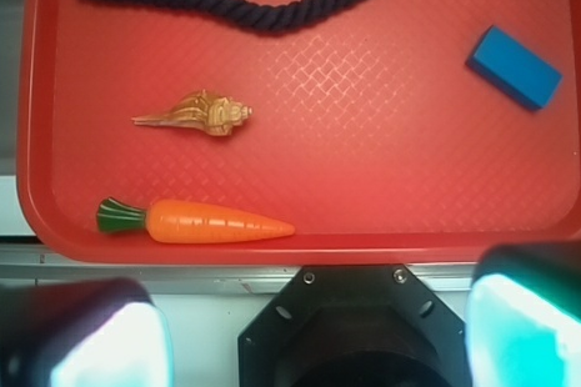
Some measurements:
[request] The blue block — real length?
1: 6.4 cm
2: 56.2 cm
3: 13.2 cm
4: 27.2 cm
[reply] 1: 6.4 cm
[request] The red tray at pixel x=356, y=156 and the shell at pixel x=200, y=116: distance?
1: 6.4 cm
2: 10.7 cm
[reply] 2: 10.7 cm
[request] What distance is the orange toy carrot from the camera at?
1: 26.5 cm
2: 70.4 cm
3: 43.1 cm
[reply] 1: 26.5 cm
[request] What's the actual width across the blue block?
1: 3.4 cm
2: 2.0 cm
3: 1.2 cm
4: 0.7 cm
[reply] 1: 3.4 cm
[request] How far does the camera sit from the blue block?
1: 2.7 cm
2: 28.0 cm
3: 5.8 cm
4: 12.8 cm
[reply] 2: 28.0 cm
